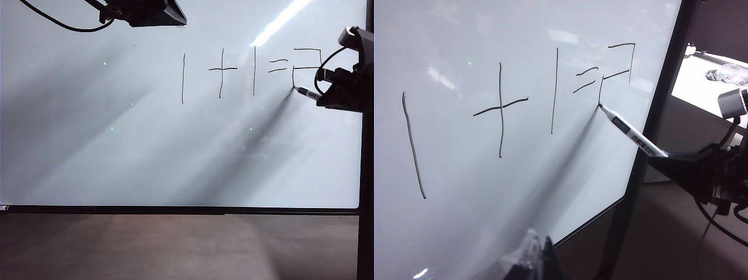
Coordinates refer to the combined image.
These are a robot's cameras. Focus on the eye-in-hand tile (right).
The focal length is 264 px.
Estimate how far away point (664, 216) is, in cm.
148.7
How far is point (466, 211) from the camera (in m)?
0.306
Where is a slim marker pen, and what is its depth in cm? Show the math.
Location: (631, 133)
Endpoints: (601, 109), (661, 157)
Apparent size = sqrt((661 - 601)**2 + (157 - 109)**2) = 77 px
Actual size ~ 11.0 cm
Distance = focal length * actual size / apparent size = 264 * 11.0 / 77 = 37.7 cm
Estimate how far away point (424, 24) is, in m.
0.190
